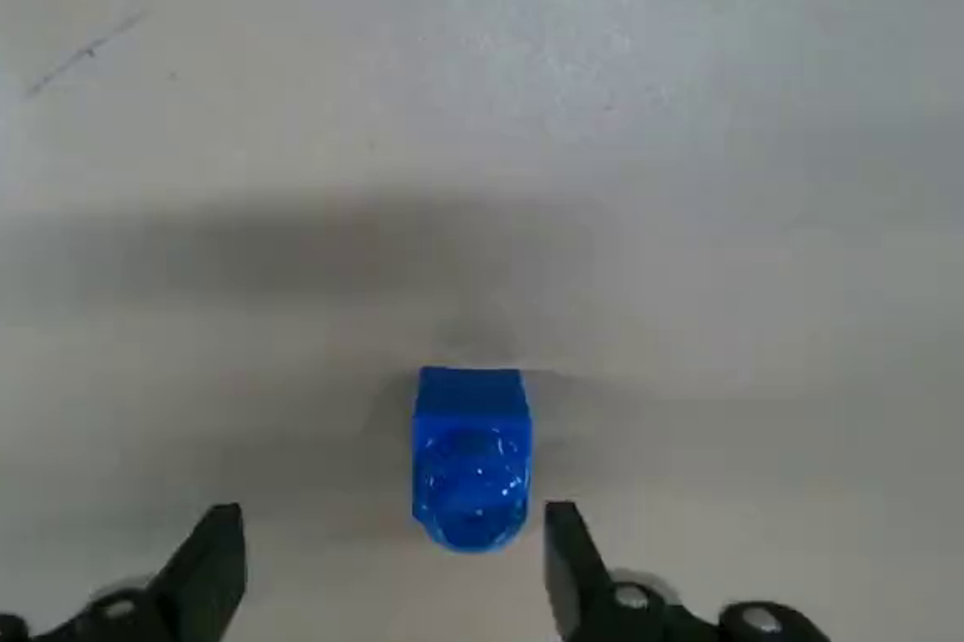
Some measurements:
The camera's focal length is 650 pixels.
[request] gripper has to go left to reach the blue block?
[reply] no
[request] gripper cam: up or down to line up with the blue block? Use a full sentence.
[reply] Seen from the hand camera, aiming at the blue block calls for a shift up.
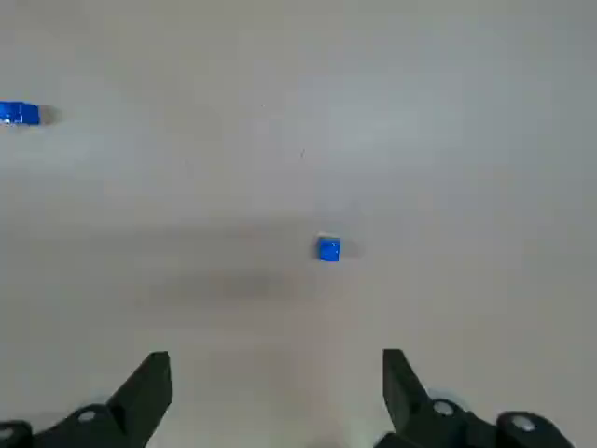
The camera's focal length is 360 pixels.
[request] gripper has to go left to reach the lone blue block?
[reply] no
